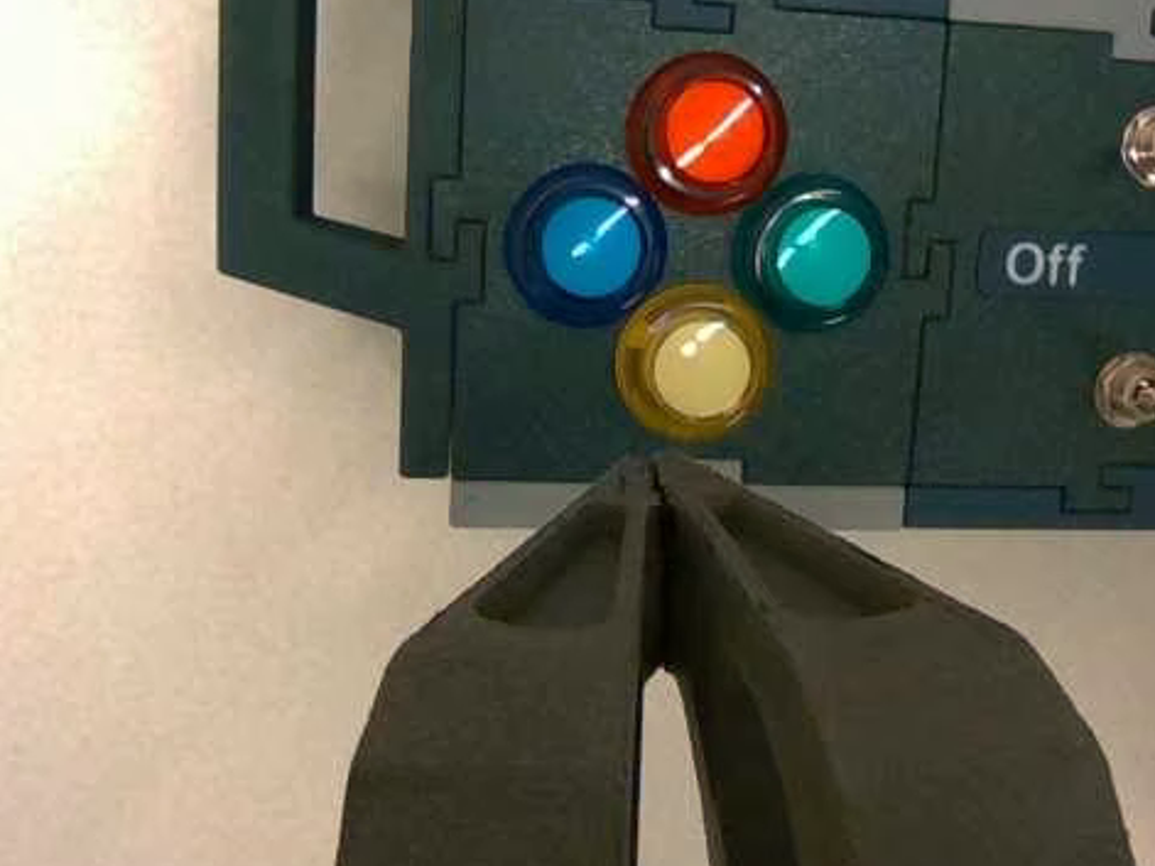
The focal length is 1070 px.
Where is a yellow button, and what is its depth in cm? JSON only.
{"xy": [690, 364], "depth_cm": 19.9}
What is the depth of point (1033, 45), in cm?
20.5
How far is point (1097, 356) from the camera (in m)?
0.215
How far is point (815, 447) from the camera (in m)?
0.211
